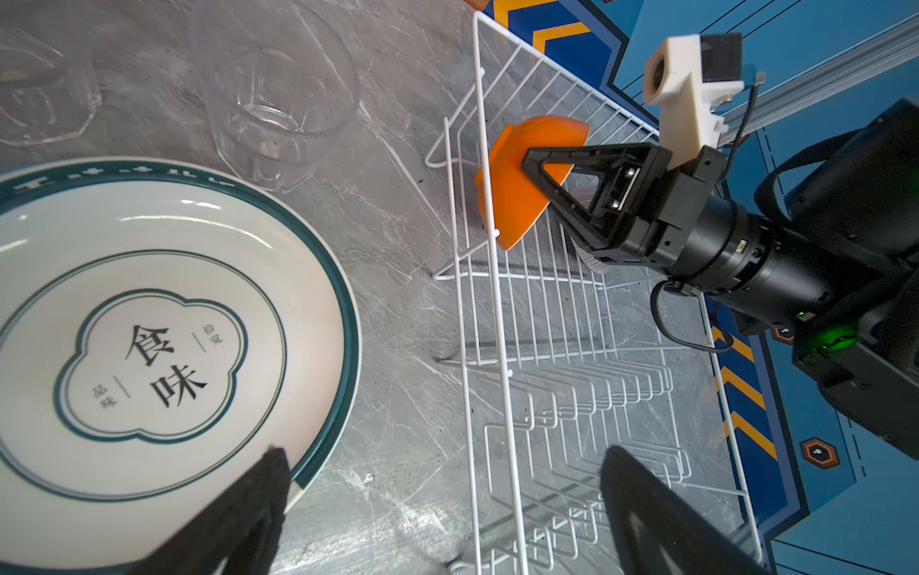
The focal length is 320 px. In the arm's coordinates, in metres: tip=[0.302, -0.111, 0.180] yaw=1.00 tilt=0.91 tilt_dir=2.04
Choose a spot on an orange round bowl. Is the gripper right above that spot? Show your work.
Orange round bowl: pixel (512, 199)
Going straight down, the gripper lands at: (328, 424)
Offset right in the image ≈ 0.111 m
Offset up in the image ≈ 0.152 m
Image right, in the arm's axes = (cos(yaw), sin(yaw)) = (cos(1.00), sin(1.00)) = (0.540, 0.841)
Image up, in the arm's axes = (-sin(yaw), cos(yaw)) = (-0.841, 0.540)
Move = offset right · image right + offset up · image up = 0.111 · (0.540, 0.841) + 0.152 · (-0.841, 0.540) = (-0.068, 0.175) m
Goal = tip + move = (0.302, -0.111) + (-0.068, 0.175) = (0.234, 0.064) m
Distance to move = √((-0.068)² + 0.175²) = 0.188 m
Lined up (within 0.02 m)? 0.188 ≥ 0.02, so no
